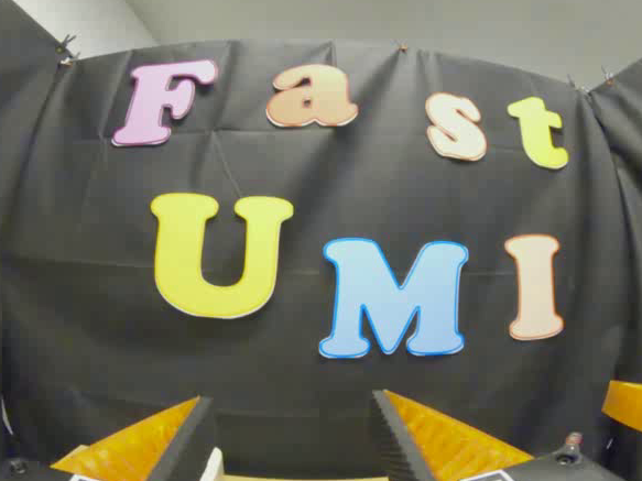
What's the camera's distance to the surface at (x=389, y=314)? 792 mm
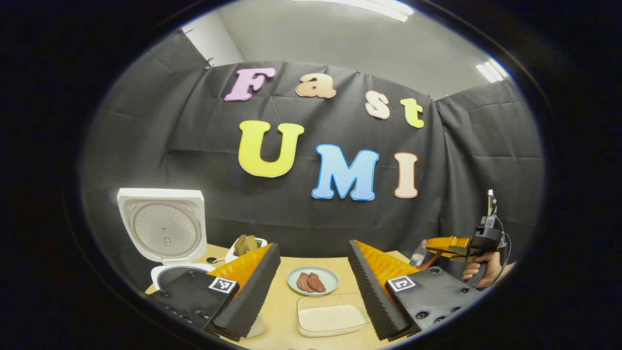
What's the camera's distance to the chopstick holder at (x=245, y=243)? 496 mm
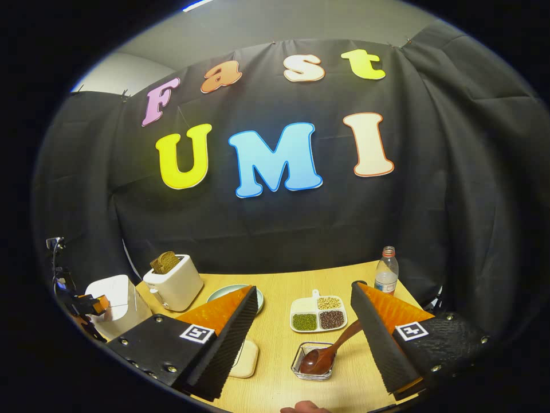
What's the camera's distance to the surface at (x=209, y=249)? 800 mm
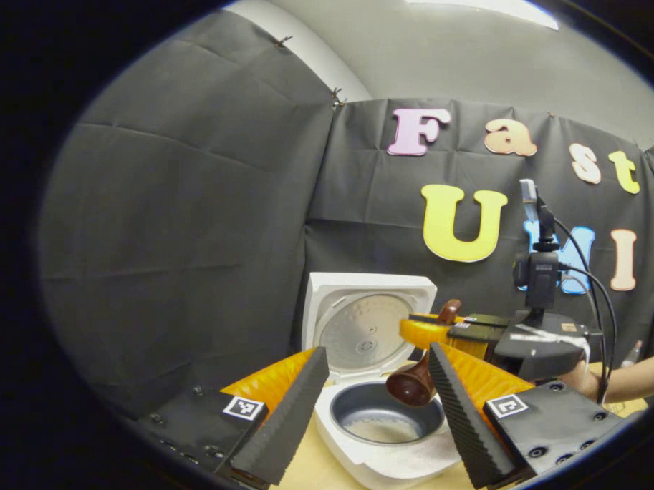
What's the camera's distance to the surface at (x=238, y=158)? 712 mm
